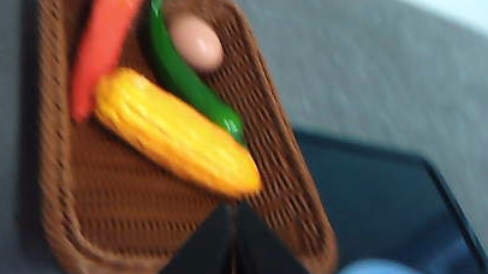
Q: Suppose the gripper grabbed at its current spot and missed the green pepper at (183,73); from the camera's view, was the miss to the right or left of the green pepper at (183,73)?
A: right
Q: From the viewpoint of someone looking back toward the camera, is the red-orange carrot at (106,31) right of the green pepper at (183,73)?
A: yes
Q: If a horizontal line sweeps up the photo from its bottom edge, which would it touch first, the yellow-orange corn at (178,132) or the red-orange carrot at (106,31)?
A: the yellow-orange corn
